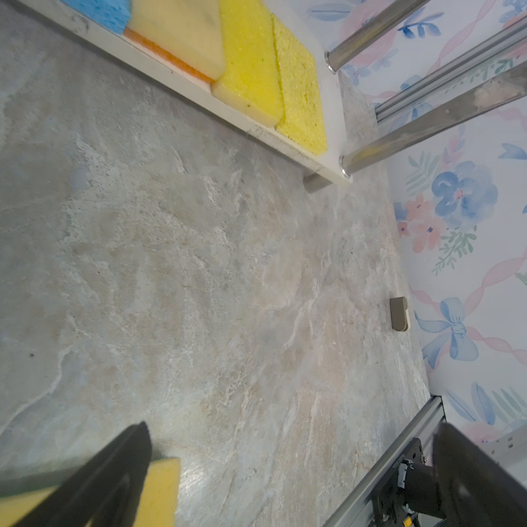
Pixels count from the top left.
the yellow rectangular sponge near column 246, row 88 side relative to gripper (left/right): left
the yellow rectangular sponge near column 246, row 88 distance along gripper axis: 22.8 centimetres
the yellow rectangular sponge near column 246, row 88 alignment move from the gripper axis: 3.4 centimetres left; 10.5 centimetres up
